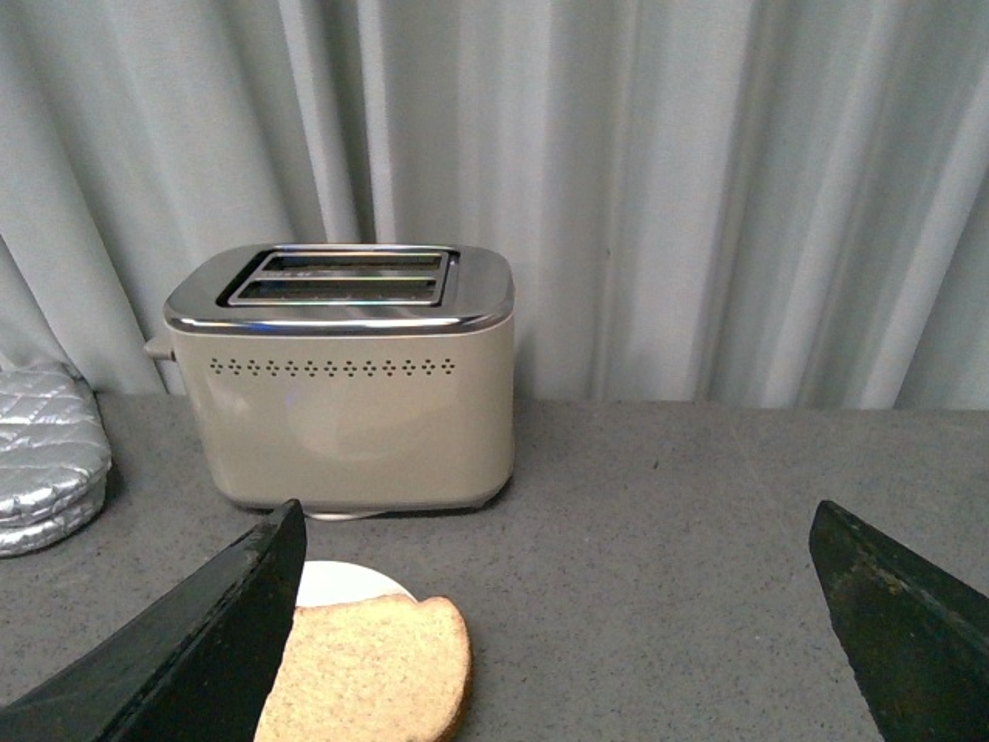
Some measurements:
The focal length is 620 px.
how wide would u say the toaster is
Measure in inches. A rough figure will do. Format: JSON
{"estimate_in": 9}
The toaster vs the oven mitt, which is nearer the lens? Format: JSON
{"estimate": "toaster"}
